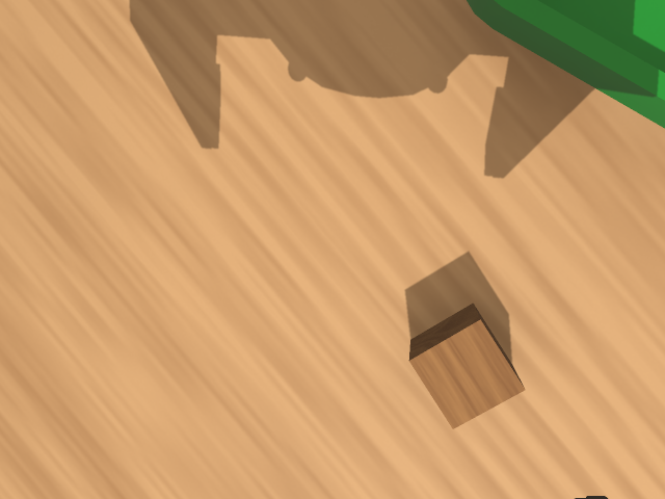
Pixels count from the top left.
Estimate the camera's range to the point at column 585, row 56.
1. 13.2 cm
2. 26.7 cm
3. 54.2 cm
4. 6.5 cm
1
